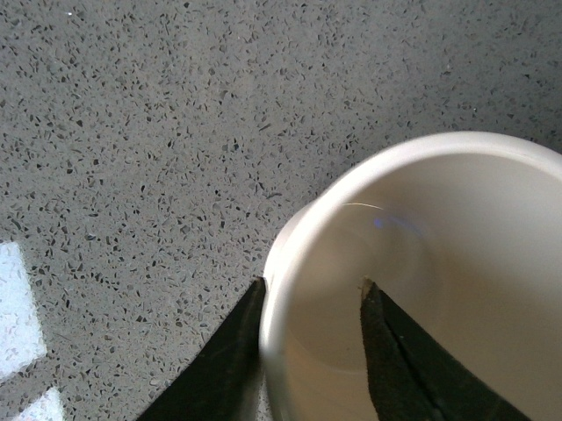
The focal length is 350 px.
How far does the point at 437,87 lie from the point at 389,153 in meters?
0.12

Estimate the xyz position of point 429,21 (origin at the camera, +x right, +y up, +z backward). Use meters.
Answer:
(0.073, 0.095, -0.169)

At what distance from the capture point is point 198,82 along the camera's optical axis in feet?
0.52

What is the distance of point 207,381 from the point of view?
63 millimetres

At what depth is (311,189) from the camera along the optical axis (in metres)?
0.16

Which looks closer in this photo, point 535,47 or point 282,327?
point 282,327

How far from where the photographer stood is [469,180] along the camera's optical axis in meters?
0.10

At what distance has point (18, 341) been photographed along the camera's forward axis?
146 mm

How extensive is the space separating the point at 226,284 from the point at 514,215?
0.365 feet

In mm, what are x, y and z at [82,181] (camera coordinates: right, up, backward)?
(-86, 15, -151)

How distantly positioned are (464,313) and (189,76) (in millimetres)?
157

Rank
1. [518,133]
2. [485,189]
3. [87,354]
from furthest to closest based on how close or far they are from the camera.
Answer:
[518,133]
[87,354]
[485,189]

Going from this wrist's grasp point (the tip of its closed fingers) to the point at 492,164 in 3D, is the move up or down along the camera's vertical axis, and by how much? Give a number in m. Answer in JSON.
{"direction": "up", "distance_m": 0.034}

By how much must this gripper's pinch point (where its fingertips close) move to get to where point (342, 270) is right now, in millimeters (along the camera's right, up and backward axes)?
(19, -3, -56)

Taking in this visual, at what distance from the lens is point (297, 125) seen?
16.1cm

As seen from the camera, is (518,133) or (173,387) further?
(518,133)

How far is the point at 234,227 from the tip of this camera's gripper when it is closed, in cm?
6.4

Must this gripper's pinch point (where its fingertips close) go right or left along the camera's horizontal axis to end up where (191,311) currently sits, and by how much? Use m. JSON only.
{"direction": "left", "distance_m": 0.048}

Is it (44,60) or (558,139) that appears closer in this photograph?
(44,60)

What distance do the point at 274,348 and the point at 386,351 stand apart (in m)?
0.03

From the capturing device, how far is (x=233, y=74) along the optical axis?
159mm

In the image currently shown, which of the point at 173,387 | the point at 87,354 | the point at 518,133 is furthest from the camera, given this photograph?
the point at 518,133

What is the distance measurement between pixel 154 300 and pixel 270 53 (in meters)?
0.12

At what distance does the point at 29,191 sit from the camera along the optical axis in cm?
14.9

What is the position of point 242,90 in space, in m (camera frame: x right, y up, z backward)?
(-0.017, 0.057, -0.159)

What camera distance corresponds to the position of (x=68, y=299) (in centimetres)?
14.9

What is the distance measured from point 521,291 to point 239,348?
102 millimetres
